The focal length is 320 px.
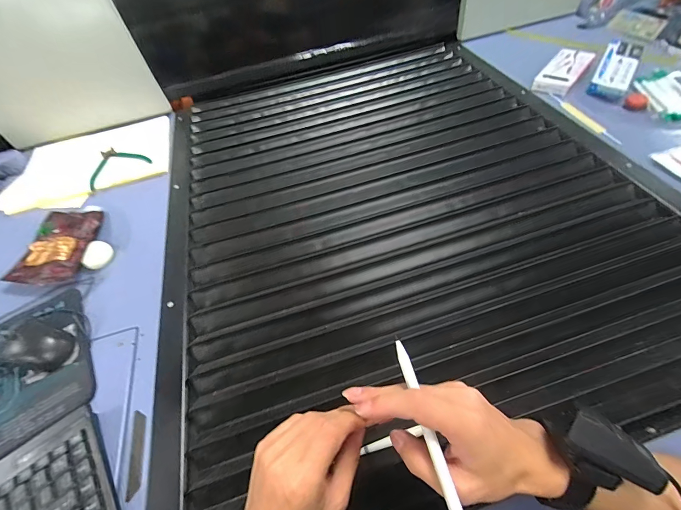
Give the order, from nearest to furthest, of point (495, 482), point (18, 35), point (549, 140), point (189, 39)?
1. point (495, 482)
2. point (549, 140)
3. point (18, 35)
4. point (189, 39)

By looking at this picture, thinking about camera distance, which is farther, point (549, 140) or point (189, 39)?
point (189, 39)

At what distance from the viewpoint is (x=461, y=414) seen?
0.753 ft

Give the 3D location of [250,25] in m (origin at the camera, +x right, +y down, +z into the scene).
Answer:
(-0.414, -1.052, 1.458)

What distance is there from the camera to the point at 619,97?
0.636 m

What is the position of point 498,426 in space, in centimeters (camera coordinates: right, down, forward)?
(12.1, 13.1, 24.3)

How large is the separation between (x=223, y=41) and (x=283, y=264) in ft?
4.846

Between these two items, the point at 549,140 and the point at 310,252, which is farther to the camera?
the point at 549,140

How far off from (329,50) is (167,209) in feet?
1.865

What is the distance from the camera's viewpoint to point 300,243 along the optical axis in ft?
1.719

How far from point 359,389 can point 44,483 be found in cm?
33.4

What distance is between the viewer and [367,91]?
2.597ft

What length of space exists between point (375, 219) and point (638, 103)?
656 millimetres

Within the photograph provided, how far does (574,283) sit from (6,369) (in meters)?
0.796

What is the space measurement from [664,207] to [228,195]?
0.717 metres

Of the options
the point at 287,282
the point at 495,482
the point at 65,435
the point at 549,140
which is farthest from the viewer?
the point at 549,140

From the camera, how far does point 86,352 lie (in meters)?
0.427

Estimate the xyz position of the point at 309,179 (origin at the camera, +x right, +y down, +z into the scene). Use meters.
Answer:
(-0.060, -0.147, 0.617)

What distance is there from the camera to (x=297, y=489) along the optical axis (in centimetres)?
22.9

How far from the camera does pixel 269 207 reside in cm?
58.2

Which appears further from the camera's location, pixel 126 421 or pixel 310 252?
pixel 310 252

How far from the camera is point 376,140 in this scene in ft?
2.264

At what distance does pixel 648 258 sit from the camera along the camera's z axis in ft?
1.506
